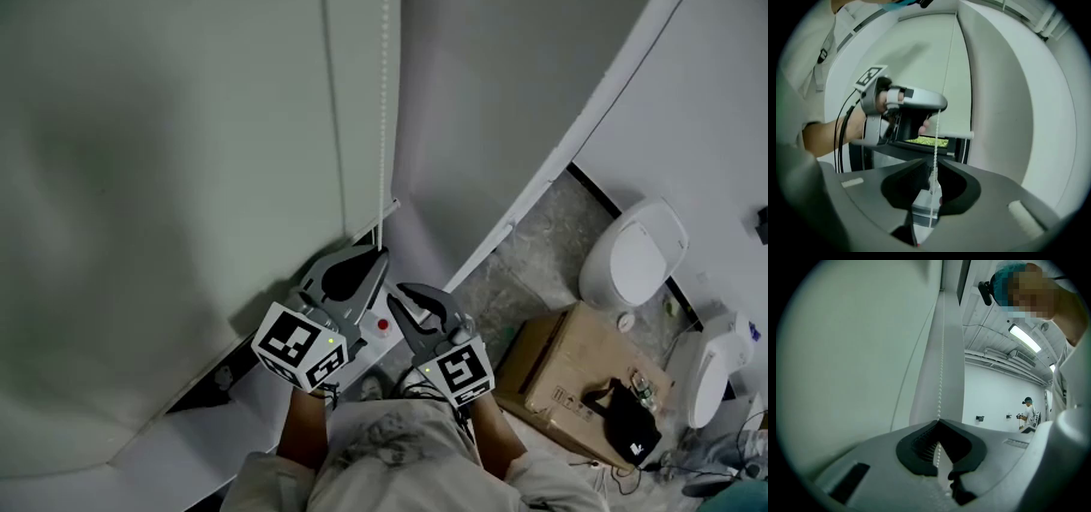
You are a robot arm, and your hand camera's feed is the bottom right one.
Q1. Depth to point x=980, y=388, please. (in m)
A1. 1.860 meters

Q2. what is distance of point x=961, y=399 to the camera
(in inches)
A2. 8.7 inches

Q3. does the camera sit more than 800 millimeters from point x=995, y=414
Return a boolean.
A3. true

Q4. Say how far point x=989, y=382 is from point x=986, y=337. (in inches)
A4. 49.3 inches

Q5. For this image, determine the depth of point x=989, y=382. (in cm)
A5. 190.8 centimeters

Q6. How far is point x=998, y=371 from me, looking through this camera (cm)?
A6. 200.9 centimeters

